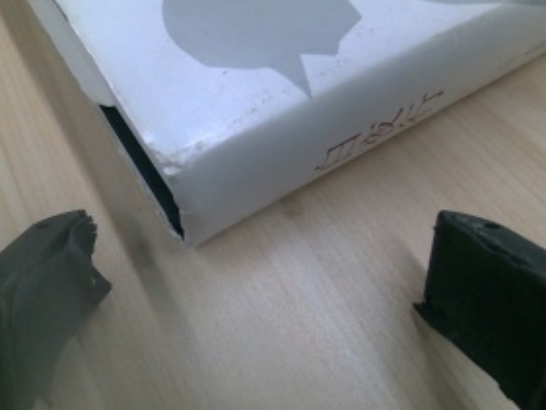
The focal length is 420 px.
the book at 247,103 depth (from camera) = 85 millimetres
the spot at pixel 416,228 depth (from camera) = 115 millimetres
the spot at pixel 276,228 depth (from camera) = 111 millimetres
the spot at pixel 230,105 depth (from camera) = 84 millimetres
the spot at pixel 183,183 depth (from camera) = 81 millimetres
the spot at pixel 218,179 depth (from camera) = 86 millimetres
